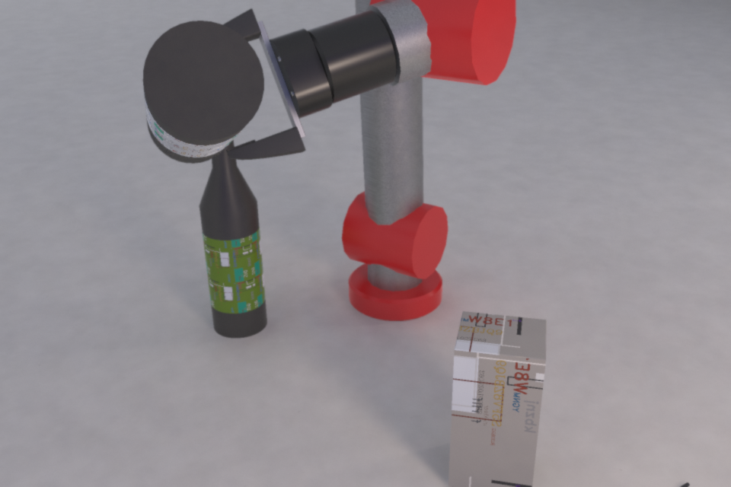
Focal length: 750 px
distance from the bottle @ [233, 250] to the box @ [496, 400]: 421 mm
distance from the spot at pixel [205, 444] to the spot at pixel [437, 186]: 850 mm
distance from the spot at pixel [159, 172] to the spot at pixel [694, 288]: 1101 mm
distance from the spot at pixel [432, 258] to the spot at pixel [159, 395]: 416 mm
